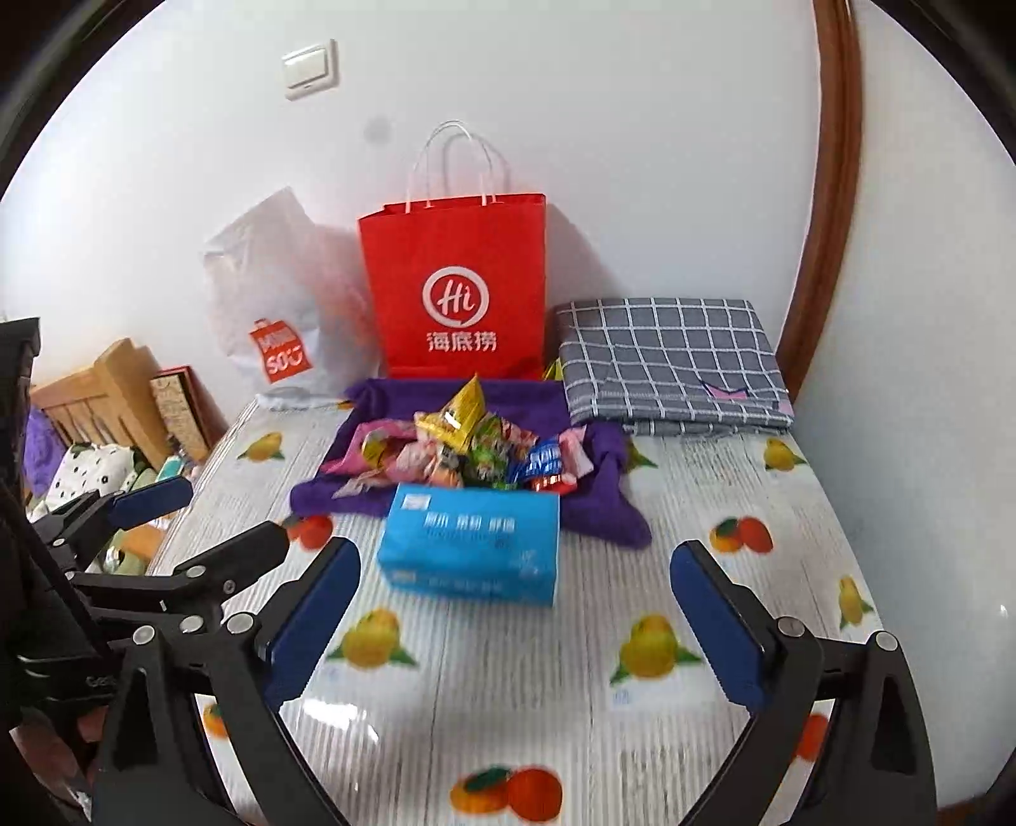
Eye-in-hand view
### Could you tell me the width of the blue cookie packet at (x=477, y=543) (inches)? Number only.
3.9

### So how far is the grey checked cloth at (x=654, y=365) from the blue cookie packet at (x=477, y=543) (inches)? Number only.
13.9

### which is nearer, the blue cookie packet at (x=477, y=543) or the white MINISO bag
blue cookie packet

